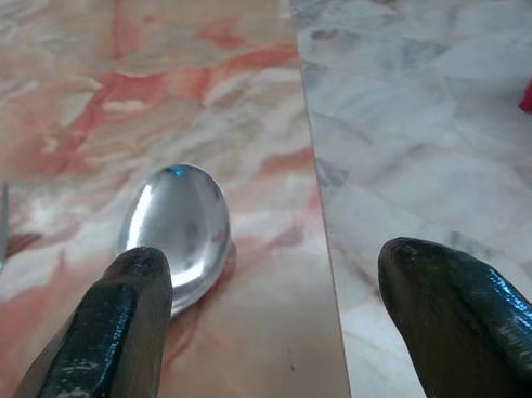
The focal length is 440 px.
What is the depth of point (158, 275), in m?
0.092
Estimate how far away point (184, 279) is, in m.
0.138
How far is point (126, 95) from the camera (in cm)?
24.8
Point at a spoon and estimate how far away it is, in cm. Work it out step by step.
Location: (178, 215)
Edges: (141, 186), (218, 277)
Apparent size = √((218 - 141)² + (277 - 186)²) = 119 px
Actual size ≈ 4.2 cm
Depth = focal length · actual size / apparent size = 440 · 4.2 / 119 = 15.5 cm
